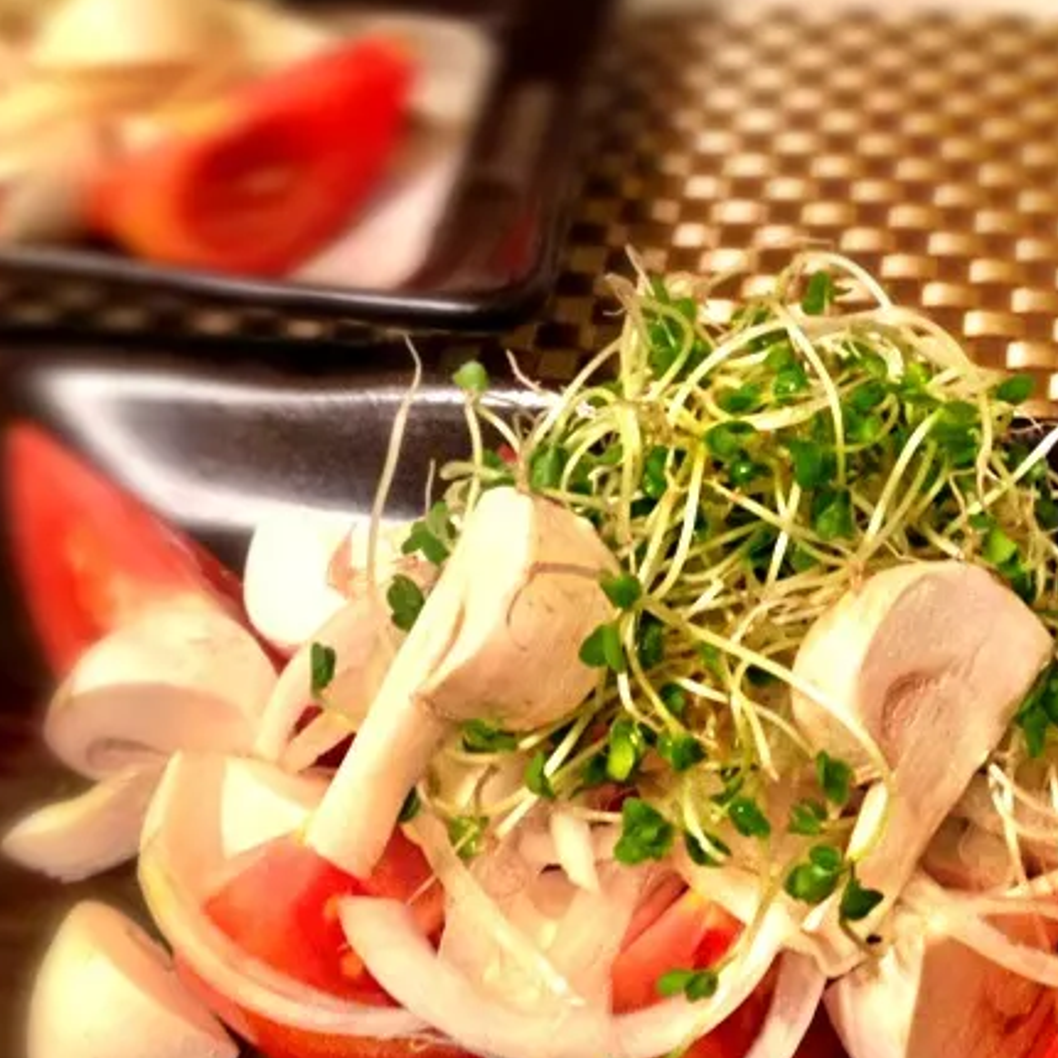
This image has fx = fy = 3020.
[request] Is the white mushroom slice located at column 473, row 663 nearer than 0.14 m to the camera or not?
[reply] no
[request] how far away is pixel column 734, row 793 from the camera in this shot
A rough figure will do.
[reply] ~0.35 m
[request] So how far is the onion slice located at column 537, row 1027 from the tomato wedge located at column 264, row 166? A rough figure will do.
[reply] ~0.20 m
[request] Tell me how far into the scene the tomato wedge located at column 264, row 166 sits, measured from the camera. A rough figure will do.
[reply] ~0.50 m
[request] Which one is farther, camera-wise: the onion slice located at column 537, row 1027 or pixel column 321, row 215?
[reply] pixel column 321, row 215
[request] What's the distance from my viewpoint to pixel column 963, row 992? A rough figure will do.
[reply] ~0.35 m
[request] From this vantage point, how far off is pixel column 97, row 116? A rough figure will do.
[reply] ~0.50 m
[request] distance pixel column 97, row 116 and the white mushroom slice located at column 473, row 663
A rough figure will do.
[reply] ~0.20 m
